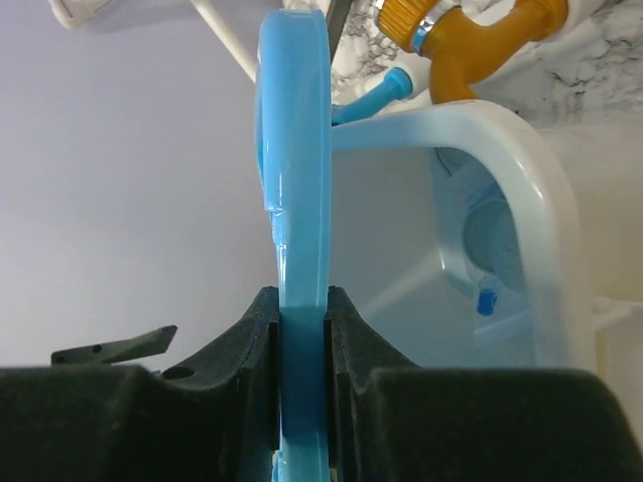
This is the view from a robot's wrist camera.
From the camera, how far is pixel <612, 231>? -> 13.9 centimeters
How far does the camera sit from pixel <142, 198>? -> 72.7 centimeters
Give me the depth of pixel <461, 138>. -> 13.0 centimeters
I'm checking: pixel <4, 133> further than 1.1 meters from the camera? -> No
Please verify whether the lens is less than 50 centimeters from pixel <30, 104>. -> No
